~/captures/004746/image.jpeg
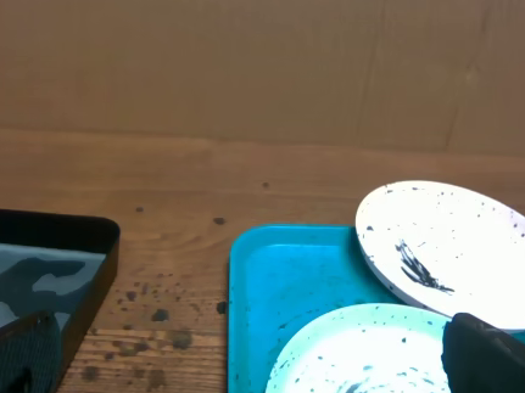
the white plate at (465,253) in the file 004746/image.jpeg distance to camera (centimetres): 38.7
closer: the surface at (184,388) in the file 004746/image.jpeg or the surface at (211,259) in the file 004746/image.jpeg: surface at (184,388) in the file 004746/image.jpeg
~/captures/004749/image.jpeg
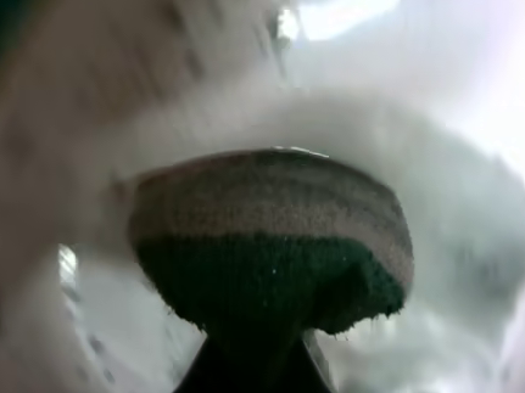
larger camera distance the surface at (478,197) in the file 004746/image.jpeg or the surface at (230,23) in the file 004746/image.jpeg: surface at (230,23) in the file 004746/image.jpeg
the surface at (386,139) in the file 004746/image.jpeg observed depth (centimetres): 60.6
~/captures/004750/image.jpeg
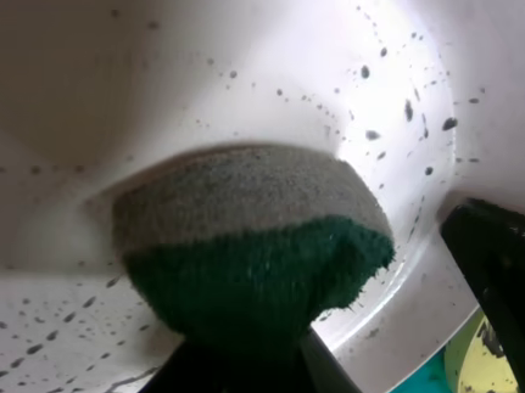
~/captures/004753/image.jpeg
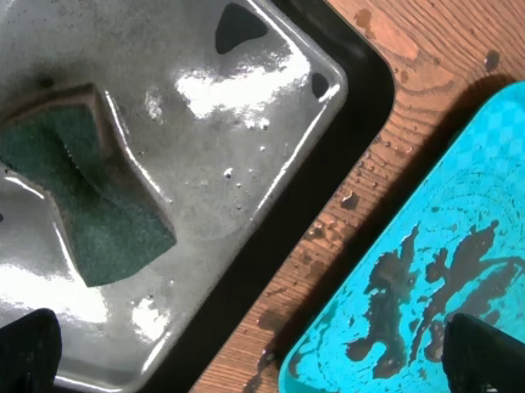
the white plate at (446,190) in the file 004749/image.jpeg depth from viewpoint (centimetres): 8.9
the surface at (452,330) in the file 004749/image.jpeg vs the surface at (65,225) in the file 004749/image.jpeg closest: surface at (65,225) in the file 004749/image.jpeg
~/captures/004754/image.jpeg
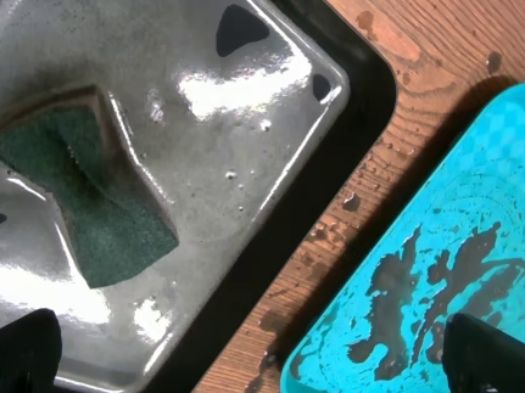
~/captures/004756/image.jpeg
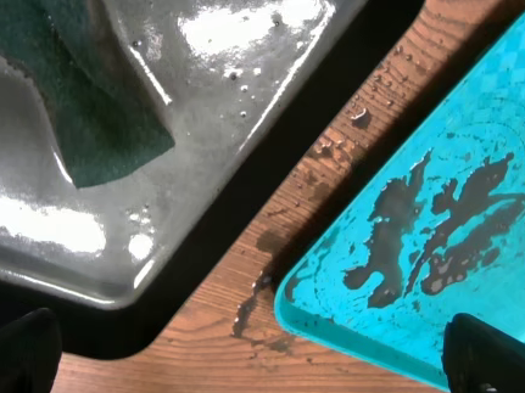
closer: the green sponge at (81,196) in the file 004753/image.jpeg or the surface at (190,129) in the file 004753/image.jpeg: green sponge at (81,196) in the file 004753/image.jpeg
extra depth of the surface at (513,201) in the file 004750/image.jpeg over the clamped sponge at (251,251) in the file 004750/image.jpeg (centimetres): 3.6
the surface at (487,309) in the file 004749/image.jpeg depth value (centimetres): 10.9
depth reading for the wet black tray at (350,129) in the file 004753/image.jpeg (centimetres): 22.5
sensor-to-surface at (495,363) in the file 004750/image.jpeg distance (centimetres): 22.4
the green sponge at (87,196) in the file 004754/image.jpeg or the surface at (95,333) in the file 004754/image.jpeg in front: green sponge at (87,196) in the file 004754/image.jpeg
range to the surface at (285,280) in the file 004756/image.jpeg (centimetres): 28.0
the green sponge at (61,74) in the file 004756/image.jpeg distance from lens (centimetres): 15.4
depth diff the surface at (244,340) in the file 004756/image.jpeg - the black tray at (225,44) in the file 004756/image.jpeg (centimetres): 12.7
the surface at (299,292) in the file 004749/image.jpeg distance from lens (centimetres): 7.2
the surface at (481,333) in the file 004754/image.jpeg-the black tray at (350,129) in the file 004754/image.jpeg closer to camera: surface at (481,333) in the file 004754/image.jpeg
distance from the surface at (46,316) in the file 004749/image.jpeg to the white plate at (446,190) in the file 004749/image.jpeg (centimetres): 9.6
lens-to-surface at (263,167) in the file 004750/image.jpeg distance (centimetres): 8.3
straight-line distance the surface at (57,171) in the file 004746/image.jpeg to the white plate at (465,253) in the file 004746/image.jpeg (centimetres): 47.5
